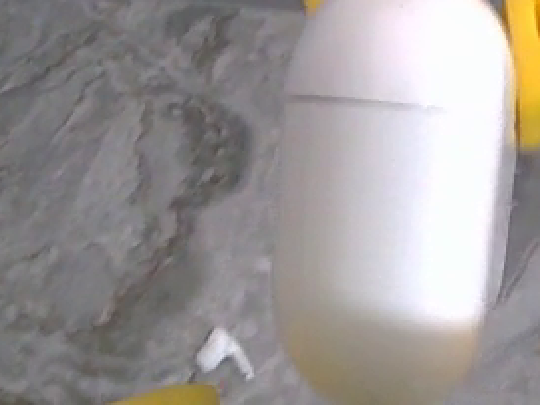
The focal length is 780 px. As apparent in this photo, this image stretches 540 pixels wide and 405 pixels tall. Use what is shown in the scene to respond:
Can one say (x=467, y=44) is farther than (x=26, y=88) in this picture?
No

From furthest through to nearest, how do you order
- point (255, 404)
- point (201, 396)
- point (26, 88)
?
point (26, 88) → point (255, 404) → point (201, 396)

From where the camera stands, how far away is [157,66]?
61.2cm

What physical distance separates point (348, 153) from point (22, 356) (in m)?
0.392

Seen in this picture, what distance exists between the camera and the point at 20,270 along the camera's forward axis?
0.469 metres

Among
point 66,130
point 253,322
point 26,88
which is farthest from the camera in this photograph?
point 26,88

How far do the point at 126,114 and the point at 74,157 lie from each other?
2.11 inches

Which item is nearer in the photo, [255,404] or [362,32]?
[362,32]

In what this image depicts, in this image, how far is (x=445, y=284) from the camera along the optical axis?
0.066m

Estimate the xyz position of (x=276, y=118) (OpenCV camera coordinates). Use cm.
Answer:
(0.6, -6.1, 56.0)

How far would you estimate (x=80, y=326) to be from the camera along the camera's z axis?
0.437 metres

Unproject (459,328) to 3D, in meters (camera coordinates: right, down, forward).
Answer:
(0.017, 0.011, 0.068)

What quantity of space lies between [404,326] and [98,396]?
0.362 metres

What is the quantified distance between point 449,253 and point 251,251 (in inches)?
15.90

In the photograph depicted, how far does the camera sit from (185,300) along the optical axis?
44.6cm

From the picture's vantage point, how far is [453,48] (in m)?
0.065

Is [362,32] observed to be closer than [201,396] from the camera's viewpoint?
Yes

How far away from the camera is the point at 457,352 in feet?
0.227

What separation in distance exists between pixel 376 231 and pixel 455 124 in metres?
0.011

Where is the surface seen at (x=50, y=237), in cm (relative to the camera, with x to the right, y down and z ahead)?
(-12.7, 1.9, 48.7)

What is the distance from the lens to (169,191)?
0.510m

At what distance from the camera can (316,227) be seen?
6.8 centimetres
